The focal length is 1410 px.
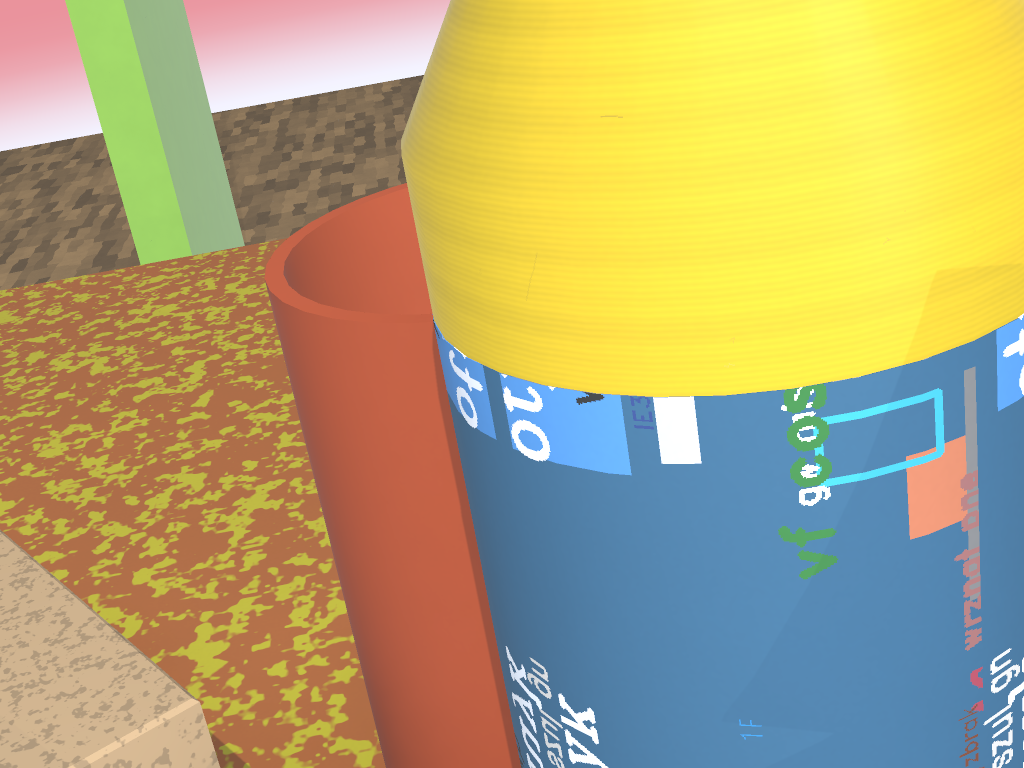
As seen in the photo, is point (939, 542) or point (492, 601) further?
point (492, 601)

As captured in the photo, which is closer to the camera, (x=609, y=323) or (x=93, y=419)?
(x=609, y=323)

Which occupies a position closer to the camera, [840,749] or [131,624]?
[840,749]

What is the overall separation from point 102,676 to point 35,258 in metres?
3.309

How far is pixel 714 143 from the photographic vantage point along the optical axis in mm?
119

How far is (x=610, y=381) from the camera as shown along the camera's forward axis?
0.425 feet

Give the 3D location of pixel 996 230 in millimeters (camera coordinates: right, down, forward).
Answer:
(43, -14, 126)

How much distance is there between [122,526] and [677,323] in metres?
0.271

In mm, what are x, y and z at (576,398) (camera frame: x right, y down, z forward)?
(6, 1, 132)

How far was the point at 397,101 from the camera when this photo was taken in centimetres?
423.6

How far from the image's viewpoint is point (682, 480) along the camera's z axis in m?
0.131

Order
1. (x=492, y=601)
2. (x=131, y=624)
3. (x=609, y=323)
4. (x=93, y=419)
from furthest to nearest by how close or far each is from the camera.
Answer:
(x=93, y=419)
(x=131, y=624)
(x=492, y=601)
(x=609, y=323)

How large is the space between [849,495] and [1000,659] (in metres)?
0.030

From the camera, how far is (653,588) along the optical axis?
13.8 centimetres

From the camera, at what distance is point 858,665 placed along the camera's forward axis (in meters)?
0.138

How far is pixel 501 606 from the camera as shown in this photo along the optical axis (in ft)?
0.526

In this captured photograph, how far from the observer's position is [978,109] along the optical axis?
12.2 centimetres

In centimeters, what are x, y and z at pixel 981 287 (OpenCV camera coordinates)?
(4.2, -0.9, 12.7)

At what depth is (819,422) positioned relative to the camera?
0.416ft

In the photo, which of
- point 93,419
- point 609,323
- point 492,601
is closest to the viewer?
point 609,323

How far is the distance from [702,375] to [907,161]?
0.025 metres

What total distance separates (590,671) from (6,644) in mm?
137

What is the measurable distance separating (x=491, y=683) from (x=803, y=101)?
0.413ft
